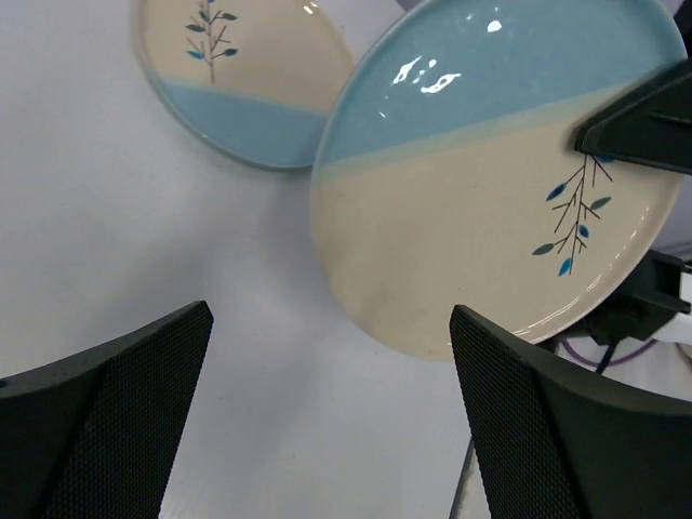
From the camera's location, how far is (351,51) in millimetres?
450

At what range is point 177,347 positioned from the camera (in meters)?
0.122

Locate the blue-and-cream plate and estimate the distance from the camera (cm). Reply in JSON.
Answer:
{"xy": [487, 183], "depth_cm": 20.7}

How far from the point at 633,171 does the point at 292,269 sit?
0.777ft

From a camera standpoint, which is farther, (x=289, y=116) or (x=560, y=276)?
(x=289, y=116)

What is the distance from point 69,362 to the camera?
0.091 metres

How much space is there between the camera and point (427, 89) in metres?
0.177

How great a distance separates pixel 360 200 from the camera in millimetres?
196

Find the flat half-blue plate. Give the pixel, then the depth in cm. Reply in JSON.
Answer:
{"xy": [243, 75], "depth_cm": 35.9}

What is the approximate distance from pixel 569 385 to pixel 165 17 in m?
0.380

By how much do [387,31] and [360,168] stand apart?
0.179 feet

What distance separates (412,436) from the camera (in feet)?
1.209

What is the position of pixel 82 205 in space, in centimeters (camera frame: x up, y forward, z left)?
(3.6, 27.1, 16.9)

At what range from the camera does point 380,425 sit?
13.90 inches

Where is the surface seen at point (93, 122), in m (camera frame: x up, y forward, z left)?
(0.096, 0.287, 0.172)

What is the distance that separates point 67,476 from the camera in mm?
75

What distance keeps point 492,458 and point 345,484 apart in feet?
0.820

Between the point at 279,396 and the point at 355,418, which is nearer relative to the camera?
the point at 279,396

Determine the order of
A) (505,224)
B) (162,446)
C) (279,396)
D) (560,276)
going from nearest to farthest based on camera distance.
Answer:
1. (162,446)
2. (505,224)
3. (560,276)
4. (279,396)
